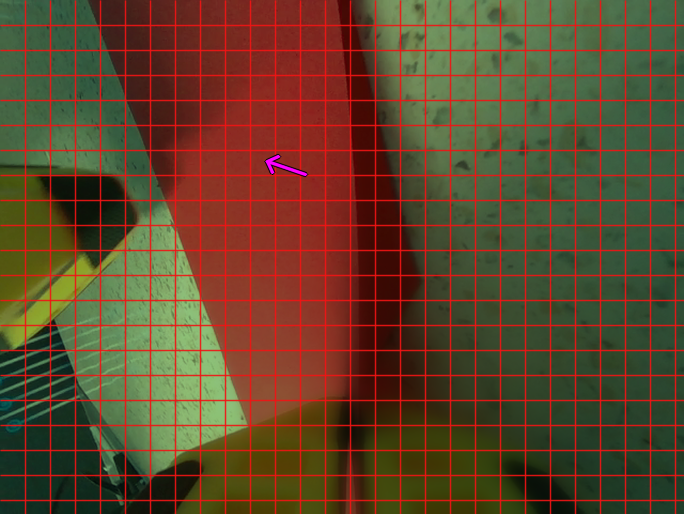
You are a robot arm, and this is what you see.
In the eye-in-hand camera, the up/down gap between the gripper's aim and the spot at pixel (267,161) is 0.05 metres up.
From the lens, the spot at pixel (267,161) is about 0.10 metres away.
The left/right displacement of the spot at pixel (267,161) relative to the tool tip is 0.02 metres to the left.
